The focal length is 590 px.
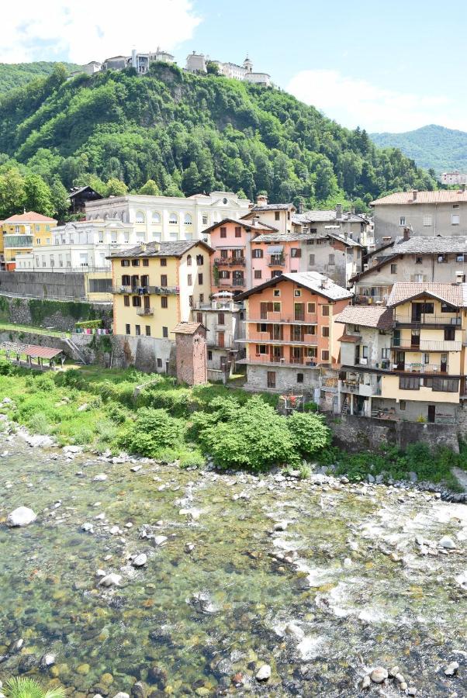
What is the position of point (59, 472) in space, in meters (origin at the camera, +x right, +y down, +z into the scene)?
(-10.67, 7.58, 36.31)

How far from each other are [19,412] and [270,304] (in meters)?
21.4

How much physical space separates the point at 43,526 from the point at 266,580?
38.9 feet

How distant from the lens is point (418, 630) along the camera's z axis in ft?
70.3

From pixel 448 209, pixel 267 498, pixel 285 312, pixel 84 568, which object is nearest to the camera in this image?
pixel 84 568

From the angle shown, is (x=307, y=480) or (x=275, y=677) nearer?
(x=275, y=677)

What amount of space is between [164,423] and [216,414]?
355cm

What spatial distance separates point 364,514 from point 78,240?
54.1 m

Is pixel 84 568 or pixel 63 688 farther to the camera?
pixel 84 568

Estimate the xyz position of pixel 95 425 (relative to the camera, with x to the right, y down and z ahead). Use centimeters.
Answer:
(-999, 551, 4278)

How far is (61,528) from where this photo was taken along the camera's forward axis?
29.0 meters

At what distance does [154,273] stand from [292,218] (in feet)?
60.6

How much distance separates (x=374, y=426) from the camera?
118 feet

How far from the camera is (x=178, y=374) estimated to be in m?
45.9

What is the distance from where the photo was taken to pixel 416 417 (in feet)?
120

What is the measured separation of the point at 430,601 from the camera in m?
23.0

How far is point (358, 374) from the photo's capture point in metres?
37.5

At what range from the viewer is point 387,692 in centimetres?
1878

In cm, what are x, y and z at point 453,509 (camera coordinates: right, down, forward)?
(1127, 825, 3039)

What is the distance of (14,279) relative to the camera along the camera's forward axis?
248 feet

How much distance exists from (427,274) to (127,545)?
30.0 meters

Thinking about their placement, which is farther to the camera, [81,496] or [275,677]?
[81,496]

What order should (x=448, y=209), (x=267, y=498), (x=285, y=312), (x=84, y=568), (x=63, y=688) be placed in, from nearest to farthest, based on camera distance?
(x=63, y=688), (x=84, y=568), (x=267, y=498), (x=285, y=312), (x=448, y=209)
